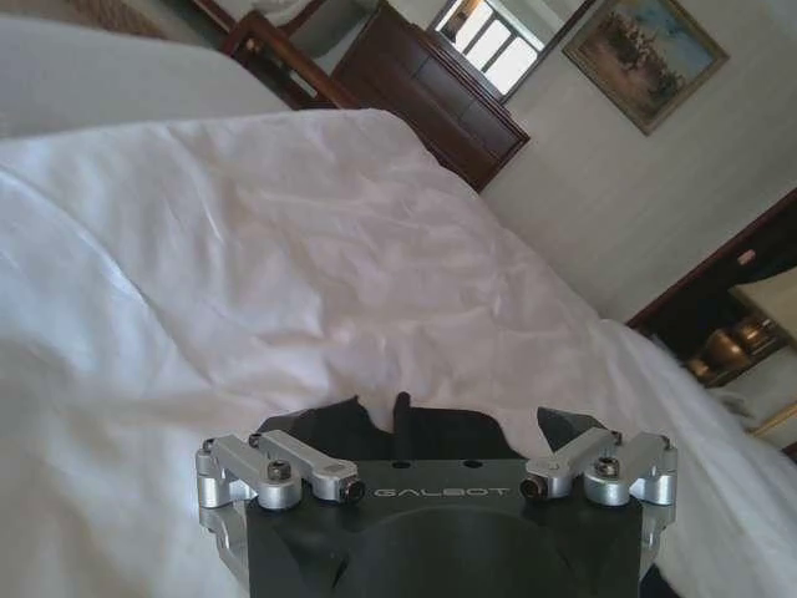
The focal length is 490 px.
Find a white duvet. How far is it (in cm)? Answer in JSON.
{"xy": [214, 277], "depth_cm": 35.9}
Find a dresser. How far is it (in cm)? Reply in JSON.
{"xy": [396, 71], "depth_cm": 291.5}
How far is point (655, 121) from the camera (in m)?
3.21
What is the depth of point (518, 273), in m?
1.17
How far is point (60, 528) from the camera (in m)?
0.21
